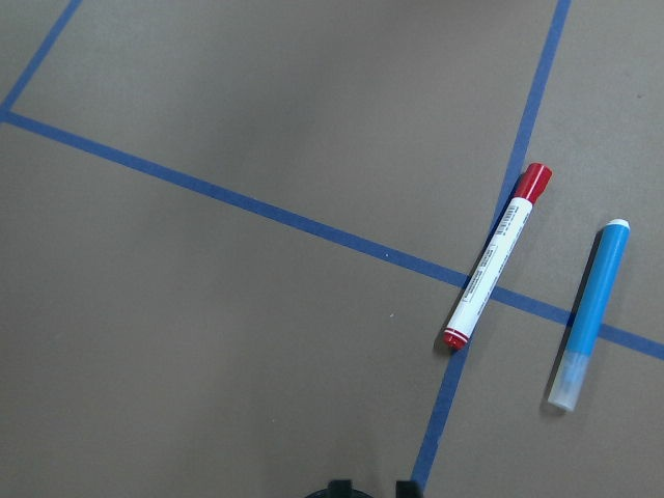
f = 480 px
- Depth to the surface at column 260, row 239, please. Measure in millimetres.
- 348 millimetres.
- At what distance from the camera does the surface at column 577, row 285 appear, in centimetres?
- 32.6 centimetres.
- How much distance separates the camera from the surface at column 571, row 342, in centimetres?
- 30.6 centimetres.
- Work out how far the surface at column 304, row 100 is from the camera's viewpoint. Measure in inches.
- 15.0 inches.
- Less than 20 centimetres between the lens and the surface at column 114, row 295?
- Nope.
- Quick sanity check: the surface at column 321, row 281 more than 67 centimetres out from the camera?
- Nope.
